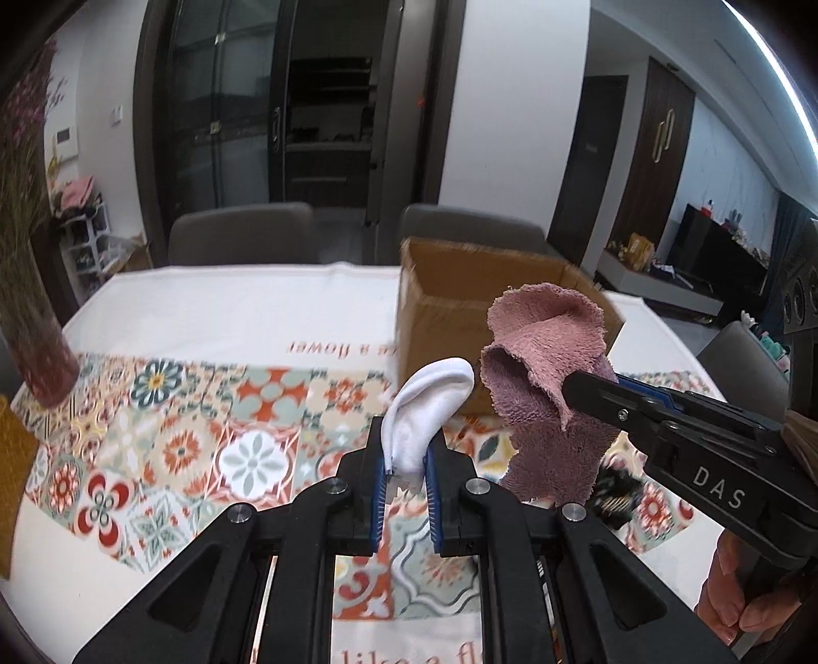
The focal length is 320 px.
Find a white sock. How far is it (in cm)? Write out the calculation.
Pixel: (425, 414)
Endpoints: (395, 398), (441, 426)
Size in the image = √((441 - 395)² + (426 - 398)²) = 54 px
True size ≈ 1.8 cm
Depth = focal length · true size / size in the image = 320 · 1.8 / 54 = 10.7 cm
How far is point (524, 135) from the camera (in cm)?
108.9
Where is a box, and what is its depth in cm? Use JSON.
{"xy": [435, 327], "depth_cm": 26.9}
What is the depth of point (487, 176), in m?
1.229
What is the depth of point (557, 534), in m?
0.060
